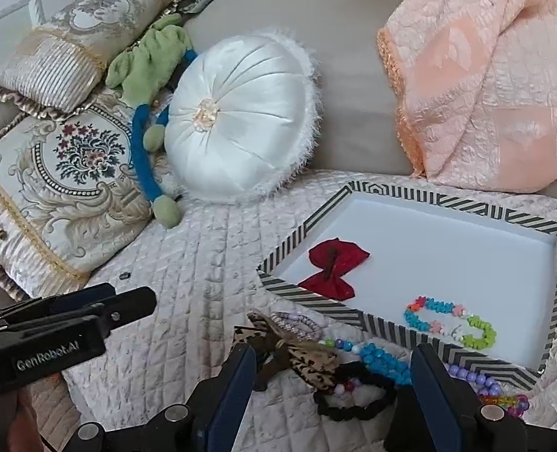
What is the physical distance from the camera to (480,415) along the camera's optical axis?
60mm

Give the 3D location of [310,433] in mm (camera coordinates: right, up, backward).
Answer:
(22, -174, -227)

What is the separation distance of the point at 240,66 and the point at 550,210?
1.967ft

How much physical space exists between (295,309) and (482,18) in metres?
0.531

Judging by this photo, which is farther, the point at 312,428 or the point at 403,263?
the point at 403,263

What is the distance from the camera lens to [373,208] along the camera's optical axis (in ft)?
1.568

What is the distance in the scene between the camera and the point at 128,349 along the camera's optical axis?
1.280 ft

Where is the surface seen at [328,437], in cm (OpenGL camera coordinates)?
(3.7, -17.5, -22.0)

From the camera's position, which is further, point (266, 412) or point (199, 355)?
point (199, 355)

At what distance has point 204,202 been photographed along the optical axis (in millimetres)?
686

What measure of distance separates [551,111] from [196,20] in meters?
0.877

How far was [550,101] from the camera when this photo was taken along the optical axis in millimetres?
318

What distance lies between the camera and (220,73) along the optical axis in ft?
1.924

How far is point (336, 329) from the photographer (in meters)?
0.320

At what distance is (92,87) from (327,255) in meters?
0.752

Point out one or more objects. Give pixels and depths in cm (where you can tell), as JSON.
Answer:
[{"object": "leopard-print bow", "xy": [308, 360], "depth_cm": 26.2}, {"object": "colourful flower-bead bracelet", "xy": [450, 322]}, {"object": "black scrunchie", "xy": [357, 400], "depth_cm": 24.3}, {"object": "striped tray", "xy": [326, 307], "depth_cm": 32.1}, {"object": "red bow", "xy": [334, 271], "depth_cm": 37.2}]

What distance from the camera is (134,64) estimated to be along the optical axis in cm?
73.3

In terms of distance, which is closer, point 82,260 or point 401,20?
point 401,20
